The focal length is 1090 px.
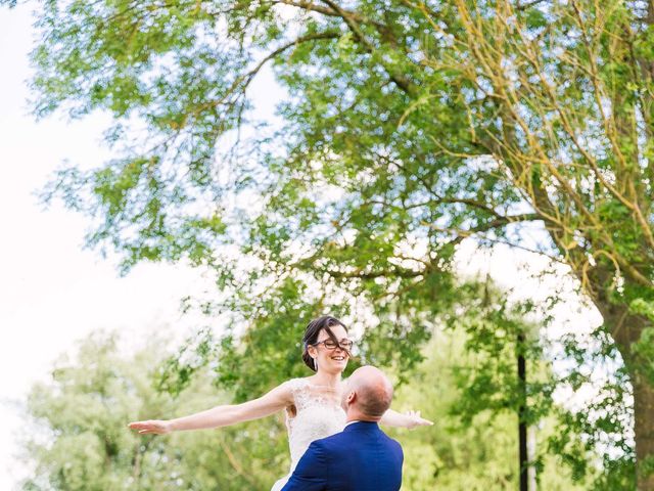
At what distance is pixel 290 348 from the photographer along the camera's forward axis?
14.9 meters

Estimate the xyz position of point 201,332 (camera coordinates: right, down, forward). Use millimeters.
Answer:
(-1749, 1220, 15266)

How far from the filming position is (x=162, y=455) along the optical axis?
35750mm

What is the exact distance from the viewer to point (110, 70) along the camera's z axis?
1524 centimetres

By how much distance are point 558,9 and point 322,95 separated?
14.8ft

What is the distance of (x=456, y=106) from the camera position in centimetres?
1423

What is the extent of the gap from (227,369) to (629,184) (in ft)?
22.0

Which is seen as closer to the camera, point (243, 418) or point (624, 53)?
point (243, 418)

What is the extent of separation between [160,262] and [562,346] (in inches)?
228

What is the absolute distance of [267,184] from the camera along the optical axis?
15.2m

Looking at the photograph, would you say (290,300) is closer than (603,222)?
No

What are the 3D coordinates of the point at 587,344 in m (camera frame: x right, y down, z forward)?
(3.66, 1.39, 15.38)

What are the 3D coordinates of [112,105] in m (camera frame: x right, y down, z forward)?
(-2.96, -1.93, 15.09)

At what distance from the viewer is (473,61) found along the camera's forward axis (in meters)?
11.3

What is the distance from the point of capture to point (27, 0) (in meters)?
14.7

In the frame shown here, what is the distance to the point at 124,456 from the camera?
35750mm

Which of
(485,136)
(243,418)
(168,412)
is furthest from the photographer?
(168,412)

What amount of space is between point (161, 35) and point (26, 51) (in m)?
1.91

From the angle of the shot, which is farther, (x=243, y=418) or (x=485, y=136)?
(x=485, y=136)

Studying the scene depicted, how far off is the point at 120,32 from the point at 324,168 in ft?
11.5

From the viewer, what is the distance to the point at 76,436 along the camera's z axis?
3525 centimetres

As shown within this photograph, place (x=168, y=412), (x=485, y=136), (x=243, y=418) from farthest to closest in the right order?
(x=168, y=412), (x=485, y=136), (x=243, y=418)

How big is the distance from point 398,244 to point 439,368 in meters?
14.4
